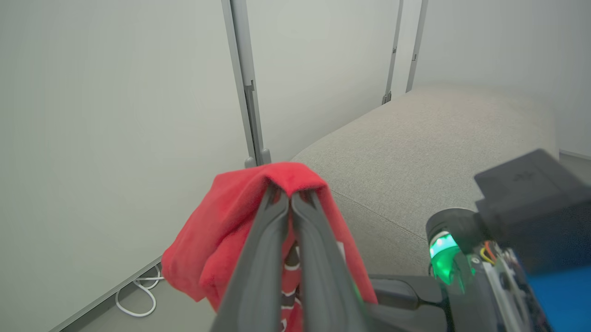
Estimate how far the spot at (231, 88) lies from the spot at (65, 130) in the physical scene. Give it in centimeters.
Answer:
My estimate is 39.6 cm.
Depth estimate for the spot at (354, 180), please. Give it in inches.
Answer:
19.2 in or so.
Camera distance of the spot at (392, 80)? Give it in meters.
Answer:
Depth: 1.501 m.
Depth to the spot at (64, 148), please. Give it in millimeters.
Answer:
Roughly 433 mm.
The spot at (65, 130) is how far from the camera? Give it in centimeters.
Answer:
Somewhere near 42.6 cm.
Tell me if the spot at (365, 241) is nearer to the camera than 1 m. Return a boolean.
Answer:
True
